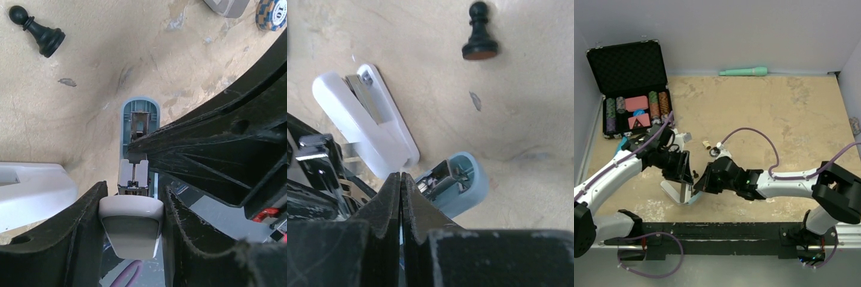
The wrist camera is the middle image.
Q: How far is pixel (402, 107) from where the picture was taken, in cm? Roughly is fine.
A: 23 cm
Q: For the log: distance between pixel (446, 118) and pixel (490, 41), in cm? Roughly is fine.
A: 7 cm
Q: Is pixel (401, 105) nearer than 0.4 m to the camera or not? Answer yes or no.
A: yes
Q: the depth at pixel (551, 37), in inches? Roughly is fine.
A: 6 in
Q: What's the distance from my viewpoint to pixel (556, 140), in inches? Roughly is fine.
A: 6 in
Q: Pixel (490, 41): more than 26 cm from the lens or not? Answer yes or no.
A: no
